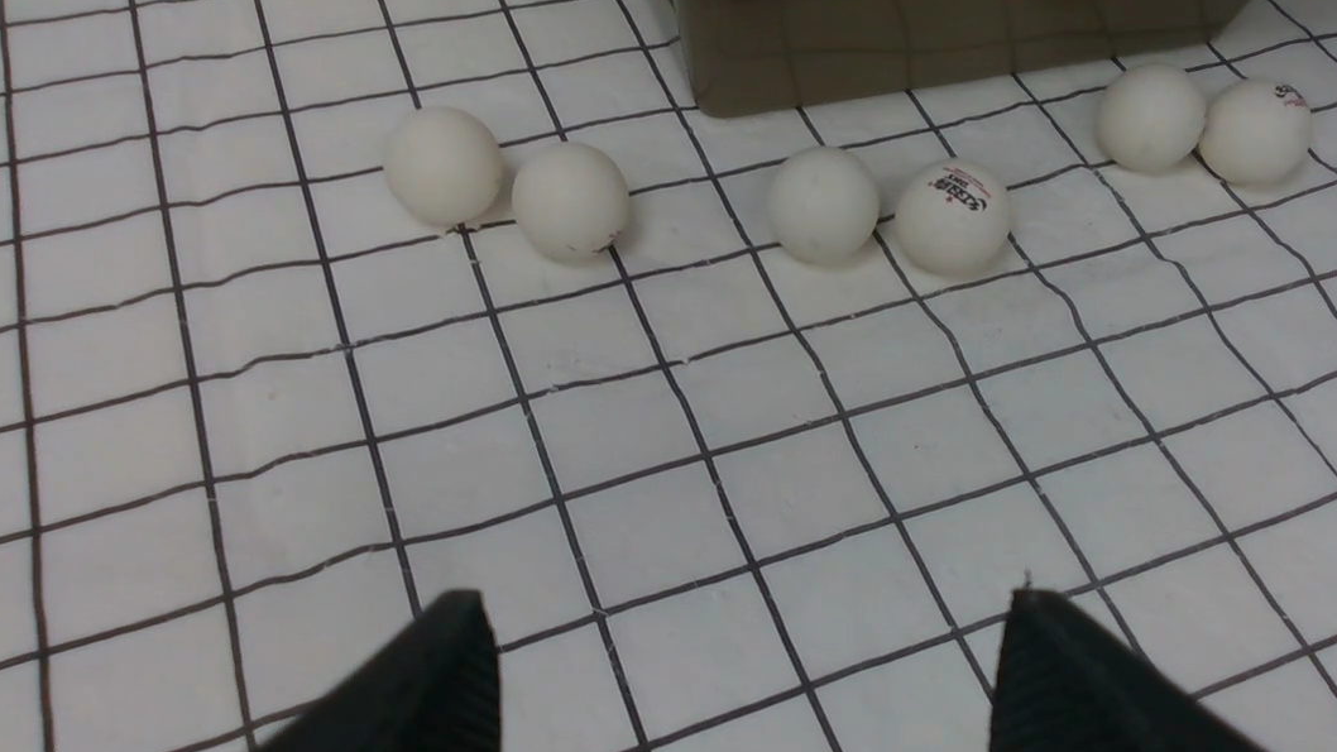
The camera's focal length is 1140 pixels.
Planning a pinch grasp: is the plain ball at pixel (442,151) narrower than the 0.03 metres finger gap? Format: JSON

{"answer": false}

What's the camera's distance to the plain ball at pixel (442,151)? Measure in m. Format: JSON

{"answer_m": 0.393}

